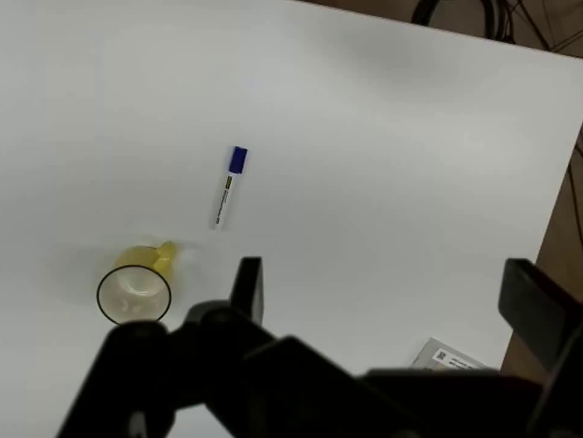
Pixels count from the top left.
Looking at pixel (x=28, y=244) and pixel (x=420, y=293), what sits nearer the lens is pixel (x=28, y=244).
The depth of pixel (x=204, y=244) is 69.2 cm.
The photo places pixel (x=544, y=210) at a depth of 77.7 cm.
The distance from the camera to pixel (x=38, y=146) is 61.0 cm.
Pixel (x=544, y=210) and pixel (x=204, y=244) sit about 59.0 cm from each other.
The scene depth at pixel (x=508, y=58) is 67.9 cm.
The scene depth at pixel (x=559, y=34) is 160.0 cm.
